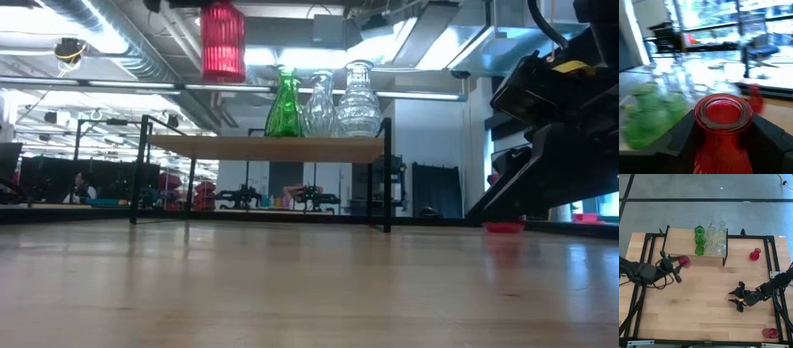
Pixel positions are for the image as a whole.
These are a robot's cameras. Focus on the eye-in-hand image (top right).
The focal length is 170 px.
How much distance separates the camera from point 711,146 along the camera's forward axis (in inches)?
3.50

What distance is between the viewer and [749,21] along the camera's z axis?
326.0 cm

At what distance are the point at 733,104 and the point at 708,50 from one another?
2.257 meters

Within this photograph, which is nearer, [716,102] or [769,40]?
[716,102]

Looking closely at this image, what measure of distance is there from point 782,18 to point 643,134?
335.8 cm

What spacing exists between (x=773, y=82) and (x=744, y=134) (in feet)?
2.551

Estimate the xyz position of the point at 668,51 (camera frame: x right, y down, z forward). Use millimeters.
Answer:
(-571, -537, 2589)

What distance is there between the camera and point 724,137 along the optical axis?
0.084 meters

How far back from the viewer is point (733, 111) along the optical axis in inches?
3.73

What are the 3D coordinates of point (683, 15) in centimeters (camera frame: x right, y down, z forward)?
(-52.5, -165.6, 392.2)

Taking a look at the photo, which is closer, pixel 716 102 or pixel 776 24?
pixel 716 102

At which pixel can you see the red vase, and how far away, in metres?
(721,137), 0.085 metres

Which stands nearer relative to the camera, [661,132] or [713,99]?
[713,99]

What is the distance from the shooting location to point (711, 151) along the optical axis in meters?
0.090

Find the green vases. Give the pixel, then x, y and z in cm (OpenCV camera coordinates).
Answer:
(650, 117), at (-9.4, 5.1, 28.7)

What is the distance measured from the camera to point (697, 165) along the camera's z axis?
0.094m

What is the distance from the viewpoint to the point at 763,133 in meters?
0.074

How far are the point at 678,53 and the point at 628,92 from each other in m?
1.626

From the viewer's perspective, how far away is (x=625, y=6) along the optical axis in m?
4.376
